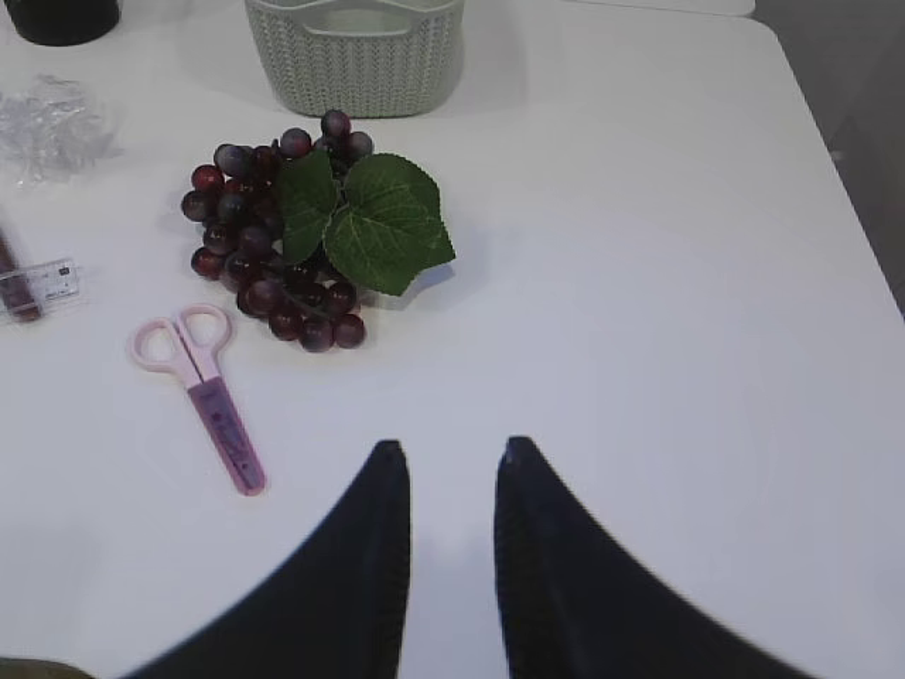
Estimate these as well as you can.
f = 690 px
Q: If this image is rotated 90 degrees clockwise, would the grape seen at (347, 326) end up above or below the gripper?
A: Above.
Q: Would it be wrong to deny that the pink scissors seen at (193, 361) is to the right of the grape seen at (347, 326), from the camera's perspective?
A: No.
